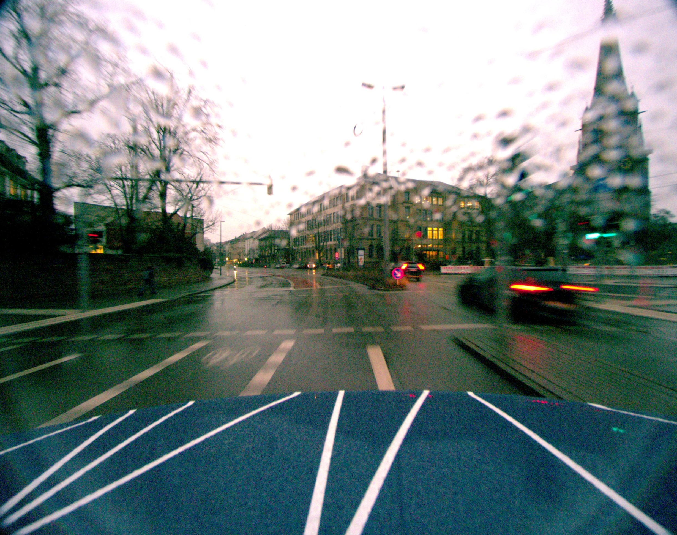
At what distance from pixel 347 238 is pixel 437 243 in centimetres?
2686

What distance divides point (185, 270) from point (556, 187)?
57.8 metres

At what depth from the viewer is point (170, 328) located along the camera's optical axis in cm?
738

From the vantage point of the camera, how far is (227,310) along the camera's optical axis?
10.2 m

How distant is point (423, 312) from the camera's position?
8227mm

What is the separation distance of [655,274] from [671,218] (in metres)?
58.8

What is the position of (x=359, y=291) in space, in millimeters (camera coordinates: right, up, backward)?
(1252, -1393, -14678)

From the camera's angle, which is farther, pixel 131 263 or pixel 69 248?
pixel 131 263

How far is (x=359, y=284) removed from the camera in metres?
18.8

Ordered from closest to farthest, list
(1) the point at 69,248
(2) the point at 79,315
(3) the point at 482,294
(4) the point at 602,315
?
(3) the point at 482,294 < (4) the point at 602,315 < (2) the point at 79,315 < (1) the point at 69,248

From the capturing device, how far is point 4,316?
372 inches

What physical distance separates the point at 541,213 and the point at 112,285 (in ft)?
179

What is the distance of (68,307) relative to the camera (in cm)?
1124

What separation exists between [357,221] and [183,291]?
44125 millimetres

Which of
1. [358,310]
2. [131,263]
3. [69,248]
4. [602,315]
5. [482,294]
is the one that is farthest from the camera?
[131,263]

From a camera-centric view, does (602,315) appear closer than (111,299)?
Yes

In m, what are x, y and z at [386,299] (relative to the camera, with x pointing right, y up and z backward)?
(2.21, -1.47, -11.38)

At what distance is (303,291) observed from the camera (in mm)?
15822

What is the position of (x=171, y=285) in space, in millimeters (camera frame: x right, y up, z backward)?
(-12901, -1416, -19650)

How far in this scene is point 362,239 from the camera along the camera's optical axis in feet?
164

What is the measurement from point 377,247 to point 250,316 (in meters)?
49.9

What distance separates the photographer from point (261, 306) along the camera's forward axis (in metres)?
10.6

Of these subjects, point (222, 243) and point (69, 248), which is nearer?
point (69, 248)
